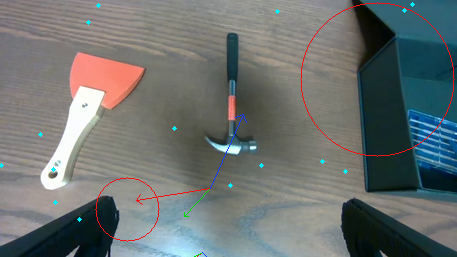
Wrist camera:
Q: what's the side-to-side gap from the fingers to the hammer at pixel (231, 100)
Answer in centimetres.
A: 0.2 cm right or so.
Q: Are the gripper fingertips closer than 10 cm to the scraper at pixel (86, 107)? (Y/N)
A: N
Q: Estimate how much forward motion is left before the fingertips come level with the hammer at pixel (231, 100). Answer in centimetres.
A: Still 22.5 cm.
